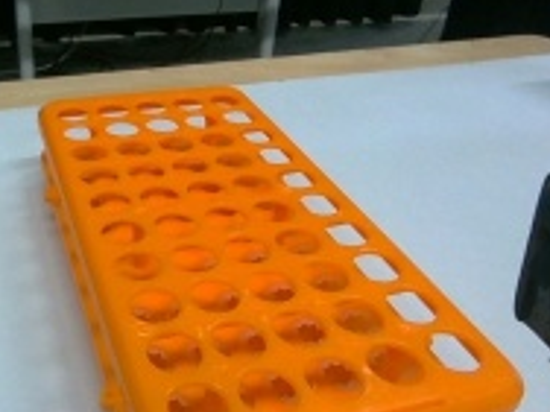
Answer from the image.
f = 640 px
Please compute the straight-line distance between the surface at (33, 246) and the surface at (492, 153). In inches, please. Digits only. 12.6
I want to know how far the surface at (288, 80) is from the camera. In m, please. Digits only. 0.536
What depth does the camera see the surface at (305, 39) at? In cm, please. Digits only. 250.4
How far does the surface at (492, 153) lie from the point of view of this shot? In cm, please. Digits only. 47.3
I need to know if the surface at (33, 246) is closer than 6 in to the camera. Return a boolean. False
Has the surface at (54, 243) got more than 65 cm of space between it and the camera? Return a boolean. False
